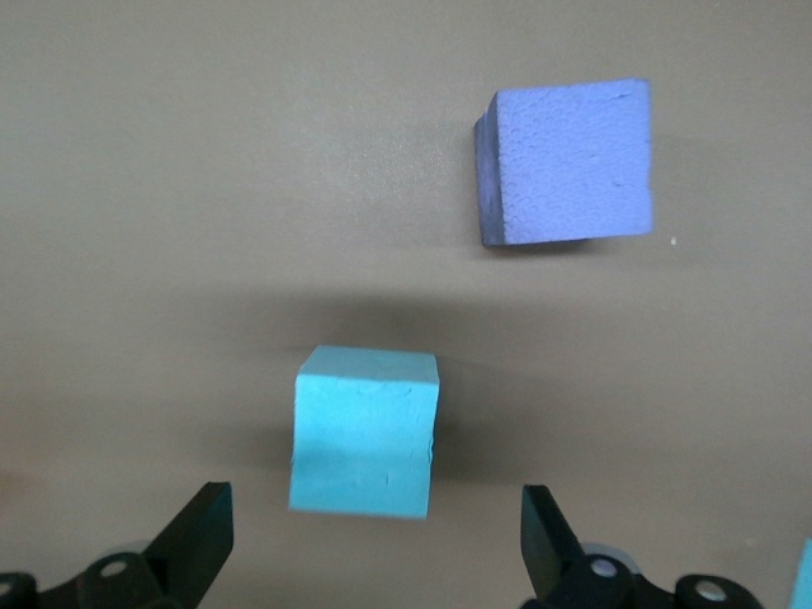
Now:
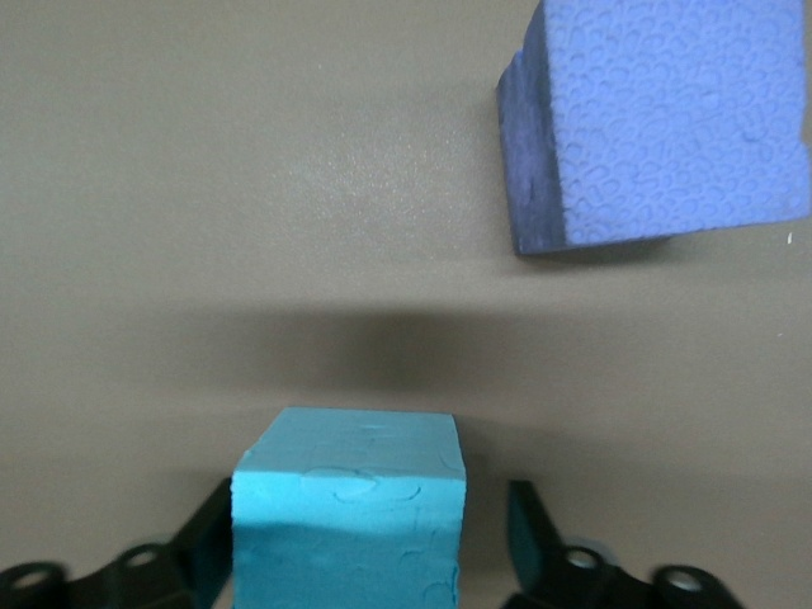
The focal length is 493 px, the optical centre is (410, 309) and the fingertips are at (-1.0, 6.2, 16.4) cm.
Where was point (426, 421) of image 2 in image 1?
[416, 357]
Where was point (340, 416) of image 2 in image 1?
[357, 353]
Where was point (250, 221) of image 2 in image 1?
[297, 214]
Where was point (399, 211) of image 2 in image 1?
[402, 211]
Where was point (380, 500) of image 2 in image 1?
[386, 396]
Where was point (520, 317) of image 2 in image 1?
[482, 292]
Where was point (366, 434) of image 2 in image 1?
[375, 362]
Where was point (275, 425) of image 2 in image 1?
[315, 354]
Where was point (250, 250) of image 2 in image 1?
[297, 234]
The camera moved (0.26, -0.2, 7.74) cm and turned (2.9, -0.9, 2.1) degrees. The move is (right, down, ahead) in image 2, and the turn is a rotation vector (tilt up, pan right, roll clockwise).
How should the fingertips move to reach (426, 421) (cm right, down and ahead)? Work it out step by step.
Match in image 1: (416, 357)
Lens distortion: small
Corrected for the turn = (416, 357) rotated by (-2.9, 0.9, -2.1) degrees = (426, 382)
Shift in y = 382 - 421 = -39 px
Pixels from centre = 382 - 309 = 73 px
Depth = (focal length · move down - pixels from centre · move ahead) / shift = (493 · (-0.2) - 73 · 7.74) / (-39) = (-98.6 - 565.02) / (-39) = -663.62 / (-39) = 17.0 cm
Right of the camera = (x - centre x) · depth / focal length = (426 - 410) · 17.0 / 493 = 0.6 cm
Down from the camera = (y - centre y) · depth / focal length = (421 - 309) · 17.0 / 493 = 3.9 cm
From the fingertips = (right, down, depth) - fingertips = (0.6, 3.9, 17.0) - (-1.0, 6.2, 16.4) = (1.6, -2.3, 0.6) cm
Would the fingertips close on that exact spot? no
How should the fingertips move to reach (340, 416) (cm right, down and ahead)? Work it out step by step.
Match in image 1: (357, 353)
Lens distortion: small
Corrected for the turn = (357, 353) rotated by (-2.9, 0.9, -2.1) degrees = (367, 380)
Shift in y = 380 - 416 = -36 px
Pixels from centre = 380 - 309 = 71 px
Depth = (focal length · move down - pixels from centre · move ahead) / shift = (493 · (-0.2) - 71 · 7.74) / (-36) = (-98.6 - 549.54) / (-36) = -648.14 / (-36) = 18.0 cm
Right of the camera = (x - centre x) · depth / focal length = (340 - 410) · 18.0 / 493 = -2.6 cm
Down from the camera = (y - centre y) · depth / focal length = (416 - 309) · 18.0 / 493 = 3.9 cm
From the fingertips = (right, down, depth) - fingertips = (-2.6, 3.9, 18.0) - (-1.0, 6.2, 16.4) = (-1.6, -2.3, 1.6) cm
Would the fingertips close on that exact spot? no
